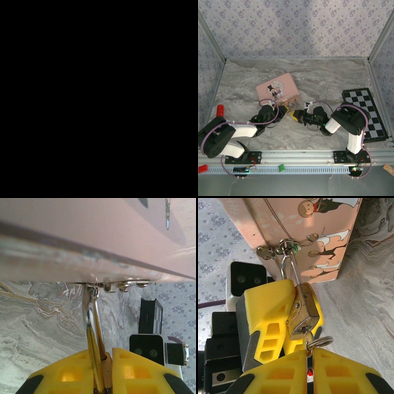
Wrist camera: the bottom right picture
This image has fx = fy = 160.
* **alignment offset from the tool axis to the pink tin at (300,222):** 0.6 cm left / 7.1 cm up
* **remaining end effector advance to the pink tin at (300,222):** 5.1 cm
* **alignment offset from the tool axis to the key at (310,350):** 0.0 cm left / 0.4 cm up
